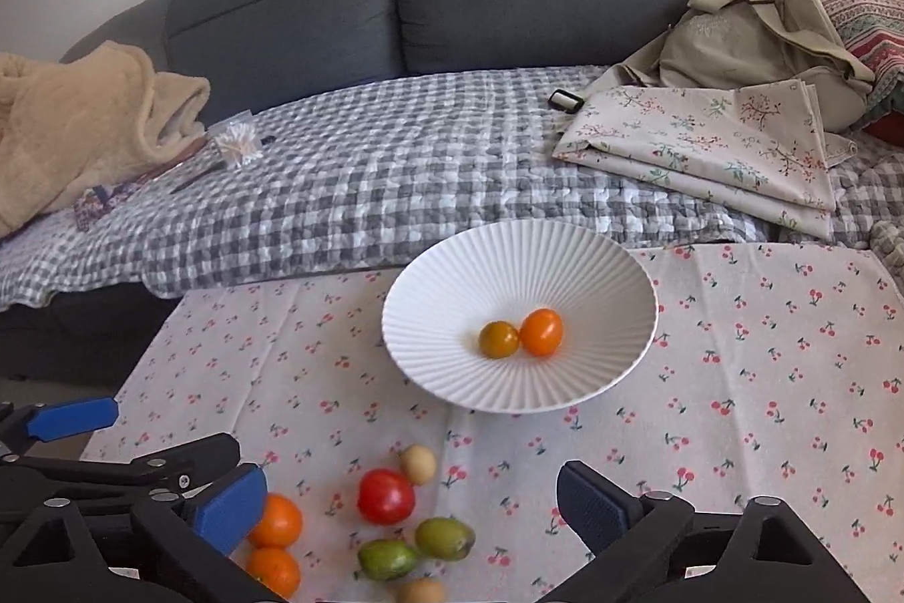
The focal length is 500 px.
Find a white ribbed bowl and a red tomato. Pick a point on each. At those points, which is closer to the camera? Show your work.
White ribbed bowl: pixel (446, 302), depth ≈ 42.5 cm
Red tomato: pixel (386, 497), depth ≈ 30.7 cm
Comparison: 30.7 < 42.5
Answer: red tomato
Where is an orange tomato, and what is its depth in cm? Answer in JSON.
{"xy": [541, 332], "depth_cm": 37.6}
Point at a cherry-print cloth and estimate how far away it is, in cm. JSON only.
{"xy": [746, 422], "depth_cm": 29.1}
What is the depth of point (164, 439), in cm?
42.9
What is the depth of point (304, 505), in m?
0.348
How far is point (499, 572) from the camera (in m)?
0.276
